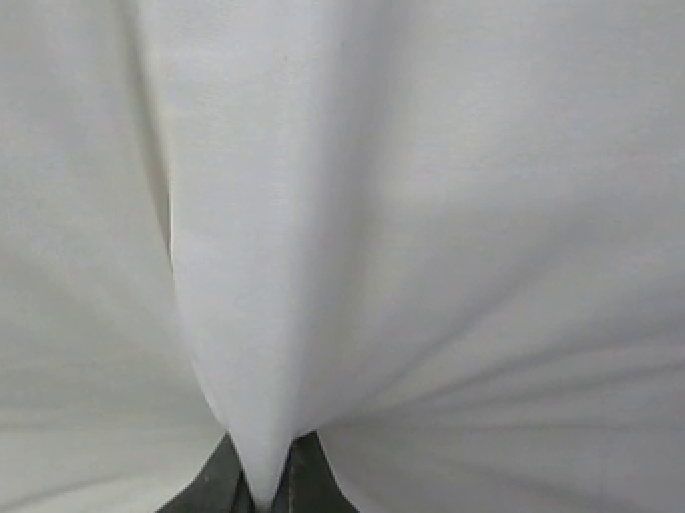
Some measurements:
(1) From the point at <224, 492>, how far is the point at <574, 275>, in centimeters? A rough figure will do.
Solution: 6cm
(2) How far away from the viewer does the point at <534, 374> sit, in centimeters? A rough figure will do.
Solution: 12cm
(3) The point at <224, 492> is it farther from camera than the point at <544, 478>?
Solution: No
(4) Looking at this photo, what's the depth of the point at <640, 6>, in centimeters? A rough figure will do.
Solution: 11cm
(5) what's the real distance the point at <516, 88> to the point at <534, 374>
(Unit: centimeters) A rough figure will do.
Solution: 4cm
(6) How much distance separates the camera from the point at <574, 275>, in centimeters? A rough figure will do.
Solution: 12cm
